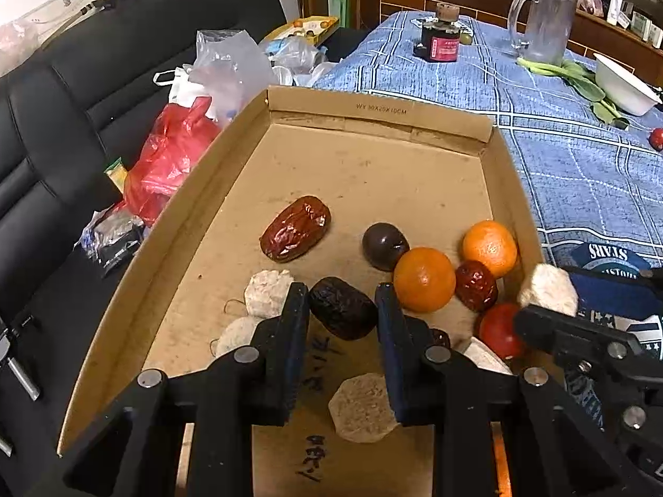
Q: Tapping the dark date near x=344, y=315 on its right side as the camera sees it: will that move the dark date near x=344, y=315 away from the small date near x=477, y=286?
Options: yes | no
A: yes
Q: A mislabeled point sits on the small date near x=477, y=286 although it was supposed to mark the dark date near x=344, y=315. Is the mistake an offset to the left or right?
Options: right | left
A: right
